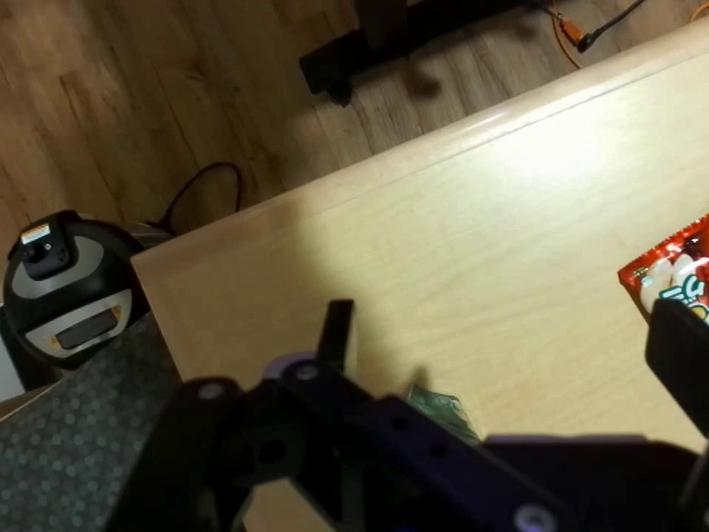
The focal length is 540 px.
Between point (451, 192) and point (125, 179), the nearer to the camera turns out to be point (451, 192).
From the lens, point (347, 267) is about 16 inches away.
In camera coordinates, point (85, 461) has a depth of 29 inches.
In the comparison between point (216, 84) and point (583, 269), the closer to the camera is point (583, 269).
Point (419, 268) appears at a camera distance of 16 inches.
